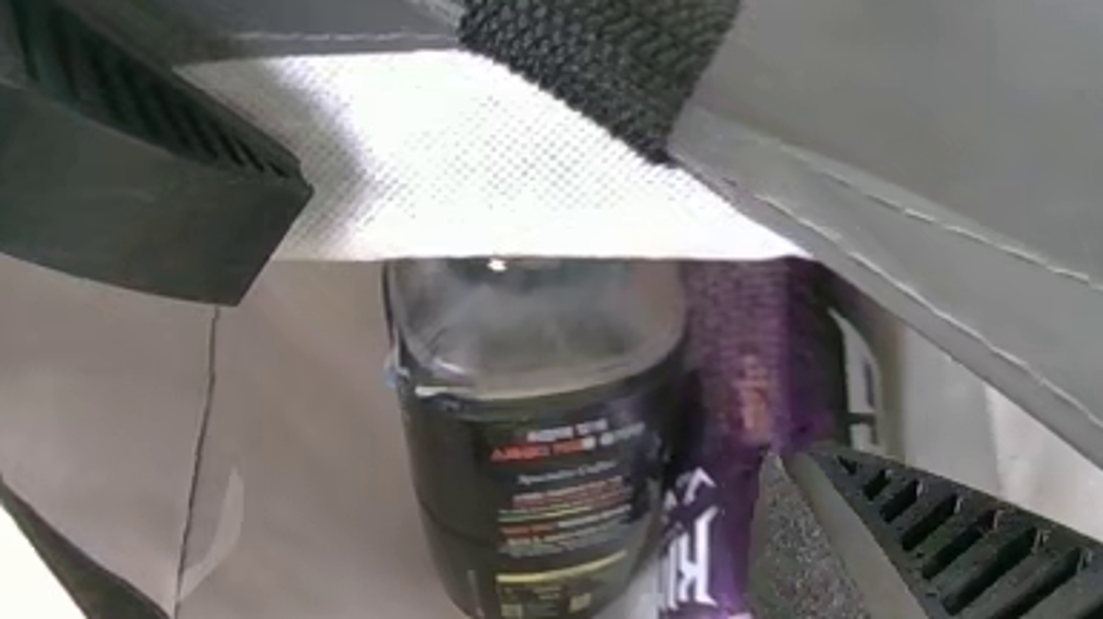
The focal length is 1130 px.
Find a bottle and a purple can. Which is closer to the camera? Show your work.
Bottle: at (540, 368), depth ≈ 24.0 cm
Purple can: at (769, 373), depth ≈ 28.1 cm
Depths: 24.0 < 28.1
Closer to the camera: bottle
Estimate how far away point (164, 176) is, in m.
0.15
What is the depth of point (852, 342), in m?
0.31
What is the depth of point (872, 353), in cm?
31.4
